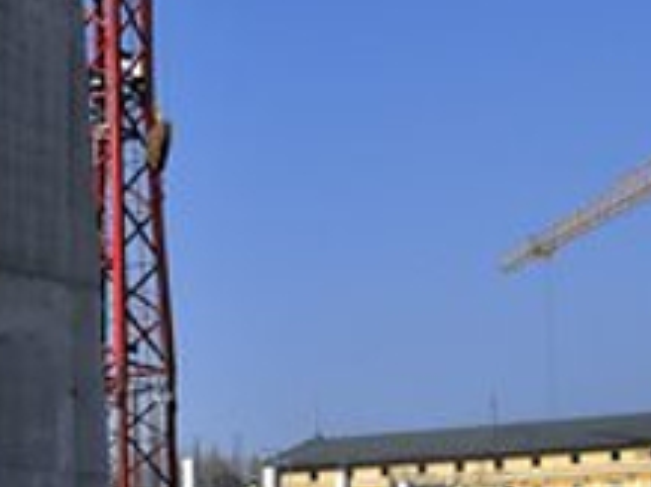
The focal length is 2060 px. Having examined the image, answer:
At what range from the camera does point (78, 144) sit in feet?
36.2

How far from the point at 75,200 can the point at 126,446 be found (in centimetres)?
2110

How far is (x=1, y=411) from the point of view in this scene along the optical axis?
1022cm

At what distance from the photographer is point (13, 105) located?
34.3 ft

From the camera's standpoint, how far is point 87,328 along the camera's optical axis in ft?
36.0

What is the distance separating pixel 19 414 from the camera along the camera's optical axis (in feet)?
34.0

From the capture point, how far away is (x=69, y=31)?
11056 millimetres

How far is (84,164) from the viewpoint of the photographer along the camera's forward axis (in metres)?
11.1

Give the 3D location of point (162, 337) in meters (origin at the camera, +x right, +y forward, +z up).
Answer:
(-2.53, 31.85, -1.45)

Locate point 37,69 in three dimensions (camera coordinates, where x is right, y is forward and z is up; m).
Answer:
(-1.51, 10.68, 0.91)

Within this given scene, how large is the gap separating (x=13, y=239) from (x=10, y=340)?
1.68ft

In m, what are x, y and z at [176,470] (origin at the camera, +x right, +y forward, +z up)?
(-2.30, 31.87, -3.50)

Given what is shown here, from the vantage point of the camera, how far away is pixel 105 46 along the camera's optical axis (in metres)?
31.7

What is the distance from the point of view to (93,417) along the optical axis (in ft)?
36.1
